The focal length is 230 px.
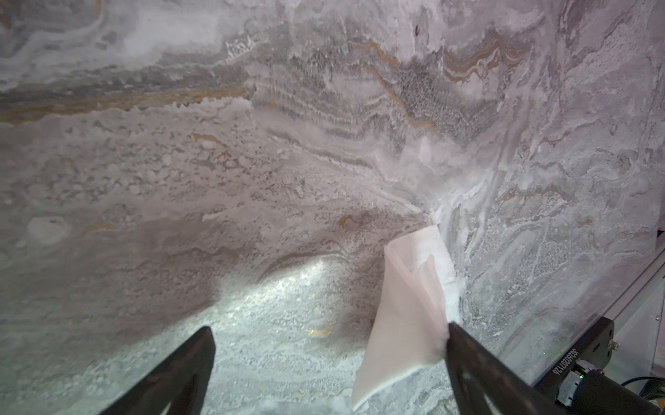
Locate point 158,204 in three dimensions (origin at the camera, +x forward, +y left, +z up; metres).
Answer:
(0.096, 0.071, 0.000)

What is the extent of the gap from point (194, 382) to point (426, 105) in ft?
0.549

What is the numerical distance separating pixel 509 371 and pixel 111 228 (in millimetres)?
146

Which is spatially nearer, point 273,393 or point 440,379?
point 273,393

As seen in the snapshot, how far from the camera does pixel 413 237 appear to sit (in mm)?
150

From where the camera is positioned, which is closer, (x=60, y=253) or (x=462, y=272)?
(x=60, y=253)

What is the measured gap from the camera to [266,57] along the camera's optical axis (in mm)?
103

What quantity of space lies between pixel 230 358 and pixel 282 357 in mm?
28

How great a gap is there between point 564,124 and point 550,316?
0.615 feet

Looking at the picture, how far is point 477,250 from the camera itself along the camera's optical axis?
0.601ft

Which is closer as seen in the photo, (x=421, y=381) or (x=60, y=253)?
(x=60, y=253)

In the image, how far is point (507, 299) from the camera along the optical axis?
21.1cm

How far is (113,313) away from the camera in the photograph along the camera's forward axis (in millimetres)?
96

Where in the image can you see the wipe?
(406, 323)

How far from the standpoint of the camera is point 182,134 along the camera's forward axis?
9.5cm

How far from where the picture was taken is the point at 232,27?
0.315 ft

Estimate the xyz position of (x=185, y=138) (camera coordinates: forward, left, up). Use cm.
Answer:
(9.6, 5.9, 2.5)

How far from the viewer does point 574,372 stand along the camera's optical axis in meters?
0.271
